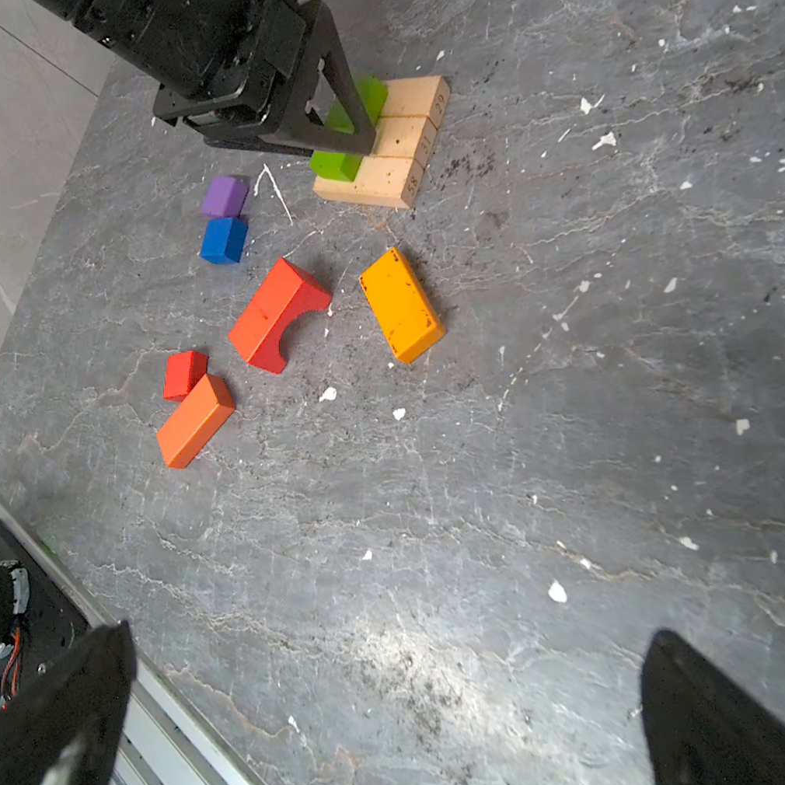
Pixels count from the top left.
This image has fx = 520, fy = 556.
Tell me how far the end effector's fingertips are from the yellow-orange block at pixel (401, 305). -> approx. 8.2 inches
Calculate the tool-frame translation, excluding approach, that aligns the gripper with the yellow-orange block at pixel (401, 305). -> 0.4 inches to the right; 0.8 inches down
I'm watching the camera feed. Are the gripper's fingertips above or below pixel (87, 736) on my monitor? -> above
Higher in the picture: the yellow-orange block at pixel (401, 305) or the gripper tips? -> the yellow-orange block at pixel (401, 305)
